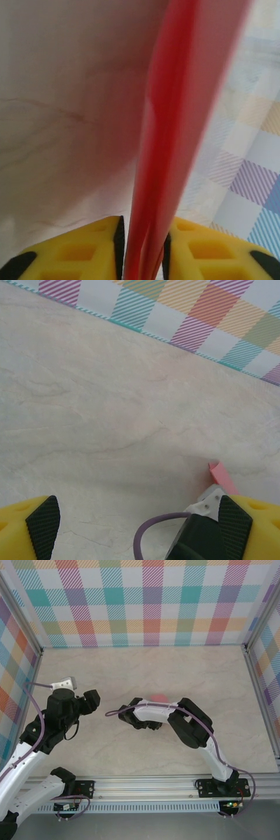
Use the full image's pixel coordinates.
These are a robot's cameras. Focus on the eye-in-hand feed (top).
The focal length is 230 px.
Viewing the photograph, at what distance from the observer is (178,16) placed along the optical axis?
98mm

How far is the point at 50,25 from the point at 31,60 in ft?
0.037

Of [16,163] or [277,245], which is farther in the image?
[277,245]

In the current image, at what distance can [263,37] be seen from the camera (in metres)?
0.249

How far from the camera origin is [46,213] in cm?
9.2

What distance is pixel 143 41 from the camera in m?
0.098

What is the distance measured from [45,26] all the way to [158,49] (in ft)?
0.177

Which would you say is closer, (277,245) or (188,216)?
(188,216)

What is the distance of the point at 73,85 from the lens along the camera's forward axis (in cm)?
7.8

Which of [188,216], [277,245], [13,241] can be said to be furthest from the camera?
[277,245]

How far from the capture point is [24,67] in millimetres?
63

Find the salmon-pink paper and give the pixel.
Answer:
(179, 105)

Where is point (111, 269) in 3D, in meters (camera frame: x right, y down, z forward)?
(-0.008, 0.037, 0.066)

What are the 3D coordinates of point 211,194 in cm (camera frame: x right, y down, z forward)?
(11.4, 8.7, 36.5)

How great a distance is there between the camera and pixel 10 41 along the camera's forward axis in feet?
0.190

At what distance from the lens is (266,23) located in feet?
0.774

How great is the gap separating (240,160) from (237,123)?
18.3 cm

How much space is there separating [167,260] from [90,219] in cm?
5.5
